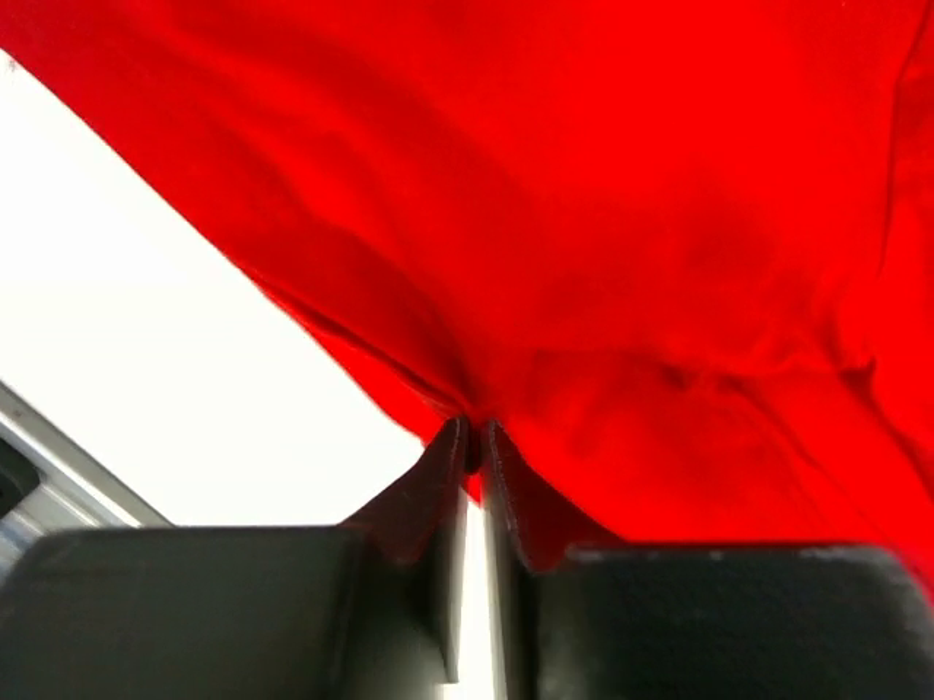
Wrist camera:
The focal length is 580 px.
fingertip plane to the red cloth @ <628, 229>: 0.045 m
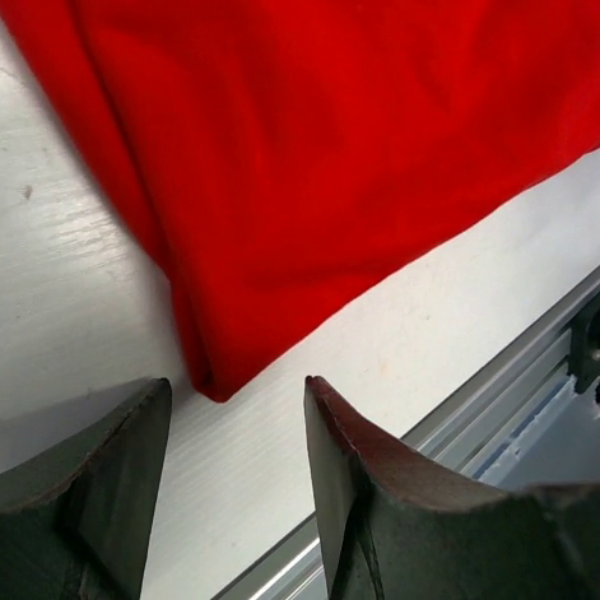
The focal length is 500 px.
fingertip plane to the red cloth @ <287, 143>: 0.047 m
